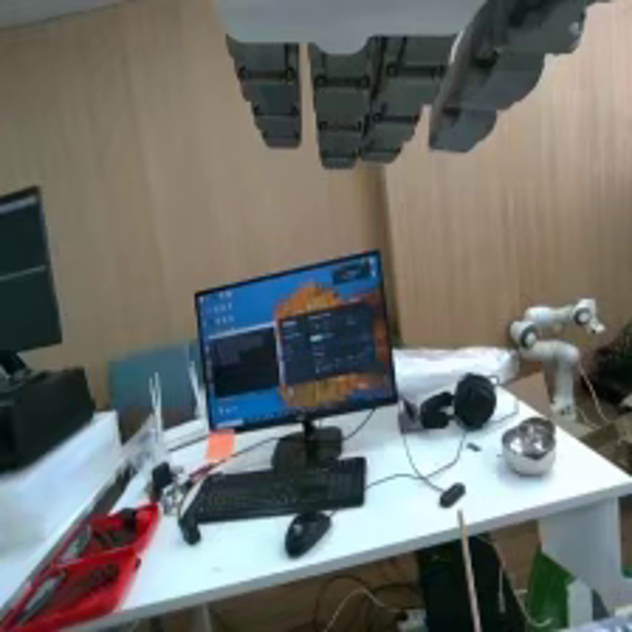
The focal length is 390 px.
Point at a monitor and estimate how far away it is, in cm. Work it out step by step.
Location: (303, 345)
Edge pixels: (203, 370), (391, 349)
Size in the image = √((391 − 203)² + (370 − 349)²) = 189 px
Real size ≈ 53.7 cm
Depth = focal length × real size ÷ size in the image = 390 × 53.7 ÷ 189 = 110.8 cm
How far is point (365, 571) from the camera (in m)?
1.765
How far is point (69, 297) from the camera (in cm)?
251.1
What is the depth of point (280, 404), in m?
1.090
